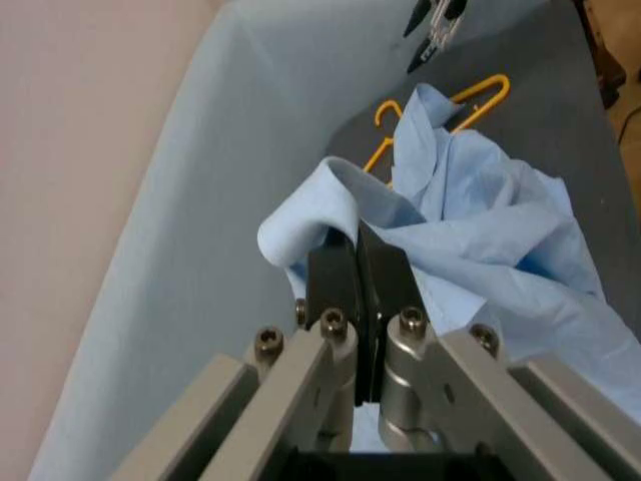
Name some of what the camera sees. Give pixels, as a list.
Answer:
- shirt (481,200)

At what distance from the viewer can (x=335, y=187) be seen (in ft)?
0.464

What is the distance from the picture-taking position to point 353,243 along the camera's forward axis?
0.136 m

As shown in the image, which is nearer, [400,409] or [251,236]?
[400,409]

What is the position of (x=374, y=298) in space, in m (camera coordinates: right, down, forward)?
(0.018, 0.014, 0.106)

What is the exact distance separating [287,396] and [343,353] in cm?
2.6

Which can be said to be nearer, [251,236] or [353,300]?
[353,300]

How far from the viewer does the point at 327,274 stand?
0.121 metres

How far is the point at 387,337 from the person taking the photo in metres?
0.098

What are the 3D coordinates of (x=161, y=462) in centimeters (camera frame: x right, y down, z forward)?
(-2.9, 3.1, 6.0)

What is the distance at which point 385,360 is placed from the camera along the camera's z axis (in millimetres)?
101

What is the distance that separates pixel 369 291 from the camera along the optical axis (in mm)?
111

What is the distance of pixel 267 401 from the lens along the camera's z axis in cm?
6.9

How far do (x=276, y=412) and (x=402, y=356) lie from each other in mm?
43

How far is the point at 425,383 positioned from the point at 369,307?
0.026 meters

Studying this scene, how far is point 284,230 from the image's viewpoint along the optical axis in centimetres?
15.1

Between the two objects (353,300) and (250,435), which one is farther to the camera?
(353,300)

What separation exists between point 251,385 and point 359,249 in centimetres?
6.5
